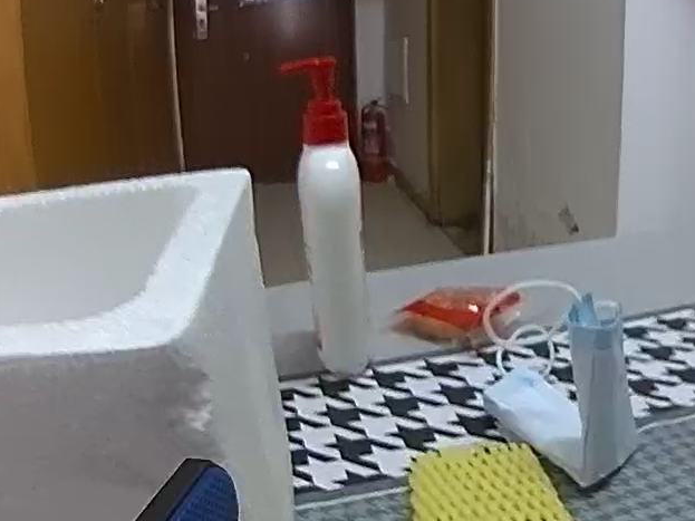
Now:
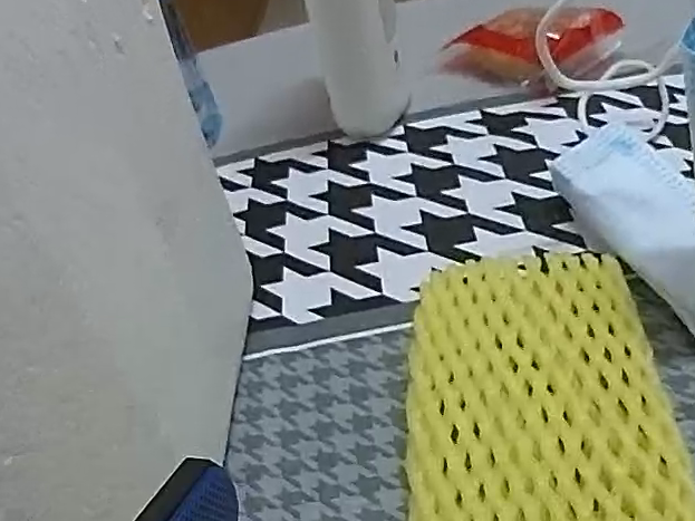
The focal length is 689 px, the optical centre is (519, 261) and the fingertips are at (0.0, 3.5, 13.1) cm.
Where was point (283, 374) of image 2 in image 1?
[325, 517]
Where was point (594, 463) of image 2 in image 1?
out of view
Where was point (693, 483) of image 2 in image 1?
out of view
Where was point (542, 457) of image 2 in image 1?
out of view
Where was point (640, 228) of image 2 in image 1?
[542, 428]
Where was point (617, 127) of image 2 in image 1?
[522, 370]
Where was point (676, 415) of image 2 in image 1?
out of view
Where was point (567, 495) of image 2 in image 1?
out of view
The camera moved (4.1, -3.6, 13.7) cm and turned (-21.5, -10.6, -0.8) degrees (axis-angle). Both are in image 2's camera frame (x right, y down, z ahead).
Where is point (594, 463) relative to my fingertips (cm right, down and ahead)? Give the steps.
Same point in image 1: out of view, so can't triangulate
Estimated depth ≈ 16.1 cm
Right of the camera ≈ 1.8 cm
Down from the camera ≈ 4.9 cm
Offset = (right, down, depth) - fingertips = (1.8, 4.9, 16.1) - (0.0, 3.5, 13.1) = (1.8, 1.4, 3.0) cm
Is that point where the fingertips would close? no
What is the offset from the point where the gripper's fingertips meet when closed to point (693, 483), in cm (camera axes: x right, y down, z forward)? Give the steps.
Same point in image 1: out of view, so can't triangulate
Estimated depth ≈ 15.7 cm
Right of the camera ≈ 4.2 cm
Down from the camera ≈ 5.4 cm
Offset = (right, down, depth) - fingertips = (4.2, 5.4, 15.7) - (0.0, 3.5, 13.1) = (4.2, 1.9, 2.6) cm
Is that point where the fingertips would close? no
